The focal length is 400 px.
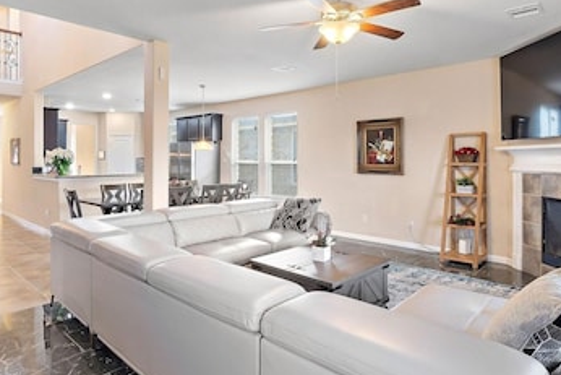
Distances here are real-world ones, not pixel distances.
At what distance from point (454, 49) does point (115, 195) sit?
14.9ft

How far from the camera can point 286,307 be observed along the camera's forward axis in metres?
1.51

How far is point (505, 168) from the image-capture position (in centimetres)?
497

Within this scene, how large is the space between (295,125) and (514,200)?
386 centimetres

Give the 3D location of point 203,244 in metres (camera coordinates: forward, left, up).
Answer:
(4.09, 0.79, -0.56)

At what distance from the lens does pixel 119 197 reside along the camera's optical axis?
5.30 m

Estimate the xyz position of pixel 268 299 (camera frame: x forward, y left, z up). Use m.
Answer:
(1.59, 0.05, -0.42)

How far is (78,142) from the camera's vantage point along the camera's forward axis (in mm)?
10652

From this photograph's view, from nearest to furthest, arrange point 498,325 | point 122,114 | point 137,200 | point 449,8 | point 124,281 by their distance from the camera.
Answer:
point 498,325 → point 124,281 → point 449,8 → point 137,200 → point 122,114

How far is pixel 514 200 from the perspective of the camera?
4.80 metres

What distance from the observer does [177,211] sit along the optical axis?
415 cm

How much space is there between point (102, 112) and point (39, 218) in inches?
187

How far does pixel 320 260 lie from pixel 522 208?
9.22 ft

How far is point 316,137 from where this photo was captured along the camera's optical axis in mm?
6991

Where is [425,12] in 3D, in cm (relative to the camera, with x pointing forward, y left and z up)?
(333, -122, 149)

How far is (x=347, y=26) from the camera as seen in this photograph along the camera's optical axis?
2842mm

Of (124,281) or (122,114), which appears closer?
(124,281)

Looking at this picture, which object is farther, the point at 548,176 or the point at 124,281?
the point at 548,176

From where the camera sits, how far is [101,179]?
6511mm

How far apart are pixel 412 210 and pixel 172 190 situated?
3.39 meters

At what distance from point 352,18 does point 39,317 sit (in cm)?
336

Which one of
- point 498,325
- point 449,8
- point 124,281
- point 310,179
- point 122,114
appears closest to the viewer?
point 498,325
